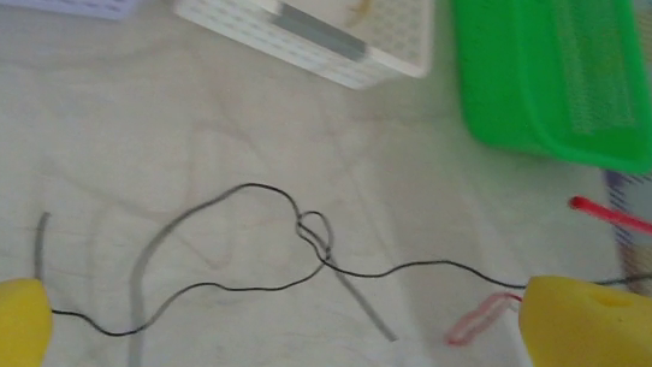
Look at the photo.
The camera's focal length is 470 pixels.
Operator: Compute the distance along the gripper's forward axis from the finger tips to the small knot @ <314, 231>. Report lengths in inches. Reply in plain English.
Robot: For the fingertips to be even with the small knot @ <314, 231>, the arm must advance 9.7 in.
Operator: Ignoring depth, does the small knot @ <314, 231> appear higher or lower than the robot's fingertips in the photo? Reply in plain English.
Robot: In the photo, the small knot @ <314, 231> appears higher than the robot's fingertips.
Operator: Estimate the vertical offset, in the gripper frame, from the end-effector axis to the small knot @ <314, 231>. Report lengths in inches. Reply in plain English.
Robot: In the tool frame, the vertical correction needed to align with the small knot @ <314, 231> is 7.1 in down.
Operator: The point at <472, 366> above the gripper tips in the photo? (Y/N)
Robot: N.
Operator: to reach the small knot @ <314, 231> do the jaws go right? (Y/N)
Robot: Y
